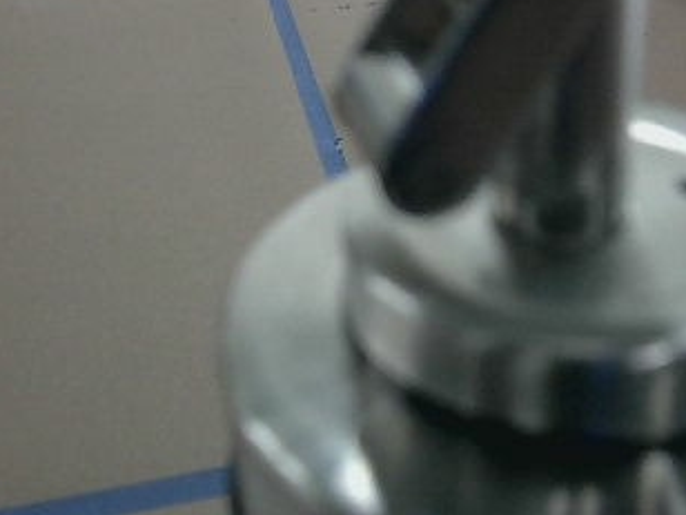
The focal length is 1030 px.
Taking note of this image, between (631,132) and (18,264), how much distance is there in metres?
0.28

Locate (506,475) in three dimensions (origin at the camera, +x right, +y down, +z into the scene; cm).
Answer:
(2.0, 2.6, 12.4)

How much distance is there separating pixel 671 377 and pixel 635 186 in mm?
32

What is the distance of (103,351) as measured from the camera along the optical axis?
32.9 centimetres

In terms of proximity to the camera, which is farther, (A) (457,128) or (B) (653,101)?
(B) (653,101)

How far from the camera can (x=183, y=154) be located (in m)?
0.43

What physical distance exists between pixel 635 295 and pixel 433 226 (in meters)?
0.03

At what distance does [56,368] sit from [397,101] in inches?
8.74

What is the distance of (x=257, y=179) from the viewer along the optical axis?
1.347 ft

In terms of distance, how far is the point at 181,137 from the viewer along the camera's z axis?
0.44 metres

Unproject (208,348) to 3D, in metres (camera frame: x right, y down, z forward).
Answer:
(-0.042, 0.028, 0.326)

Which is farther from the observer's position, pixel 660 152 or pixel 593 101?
pixel 660 152

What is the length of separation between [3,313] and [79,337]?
3.1 cm

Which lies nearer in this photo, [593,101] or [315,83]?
[593,101]

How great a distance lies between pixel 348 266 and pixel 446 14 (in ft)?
0.12

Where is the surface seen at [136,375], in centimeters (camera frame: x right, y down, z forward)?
(-6.2, 3.6, 31.8)

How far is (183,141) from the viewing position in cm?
43.8

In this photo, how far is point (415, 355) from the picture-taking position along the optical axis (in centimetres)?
13.2

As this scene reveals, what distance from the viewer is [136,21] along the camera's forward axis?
548mm

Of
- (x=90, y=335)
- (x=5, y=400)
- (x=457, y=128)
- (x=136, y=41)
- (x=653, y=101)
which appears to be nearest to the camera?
(x=457, y=128)

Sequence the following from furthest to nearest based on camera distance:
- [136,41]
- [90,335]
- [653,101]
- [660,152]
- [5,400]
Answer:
[136,41] → [653,101] → [90,335] → [5,400] → [660,152]

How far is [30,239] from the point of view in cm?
38.3

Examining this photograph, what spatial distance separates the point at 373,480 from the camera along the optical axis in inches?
5.07
